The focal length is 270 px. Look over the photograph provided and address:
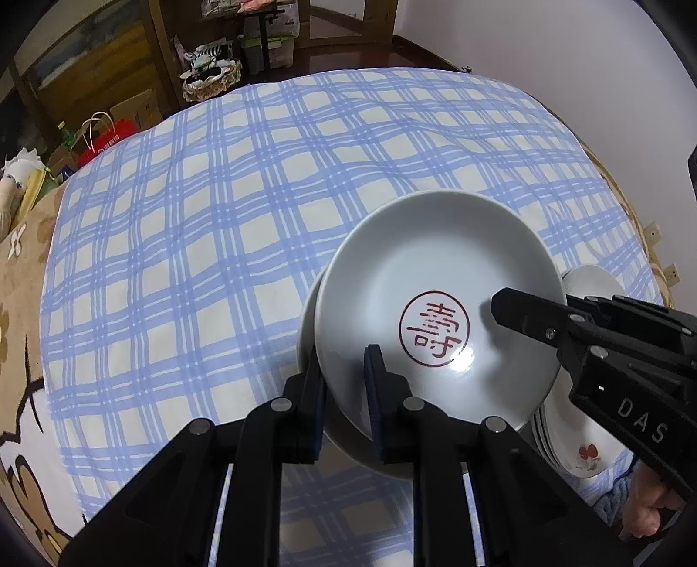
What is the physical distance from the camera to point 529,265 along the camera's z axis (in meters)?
0.11

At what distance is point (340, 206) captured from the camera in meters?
0.21

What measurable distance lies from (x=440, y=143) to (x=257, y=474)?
0.958 ft

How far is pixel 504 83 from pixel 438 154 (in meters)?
0.38

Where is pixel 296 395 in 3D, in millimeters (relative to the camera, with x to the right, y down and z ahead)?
(-16, 37, 84)

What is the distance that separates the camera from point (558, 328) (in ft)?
0.27

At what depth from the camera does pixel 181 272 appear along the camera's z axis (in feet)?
0.60

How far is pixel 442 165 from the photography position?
22.9cm

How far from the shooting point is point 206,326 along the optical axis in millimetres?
169

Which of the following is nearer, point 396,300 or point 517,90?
point 396,300

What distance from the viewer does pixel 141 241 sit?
0.19 meters

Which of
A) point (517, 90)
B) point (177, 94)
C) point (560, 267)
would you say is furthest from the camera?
point (177, 94)

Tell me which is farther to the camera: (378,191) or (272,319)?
(378,191)

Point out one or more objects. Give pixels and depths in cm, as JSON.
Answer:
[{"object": "red round seal", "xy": [436, 305], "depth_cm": 13.1}, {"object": "blue-and-white checked cloth", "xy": [218, 240], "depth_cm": 19.3}, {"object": "basket", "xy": [211, 81], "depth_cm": 74.4}]

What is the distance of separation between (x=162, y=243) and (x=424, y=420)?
23.4 centimetres

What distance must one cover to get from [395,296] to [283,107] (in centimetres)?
27.1

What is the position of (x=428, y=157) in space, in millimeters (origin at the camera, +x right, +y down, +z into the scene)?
(80, -123, 232)

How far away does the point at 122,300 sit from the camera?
0.17 metres
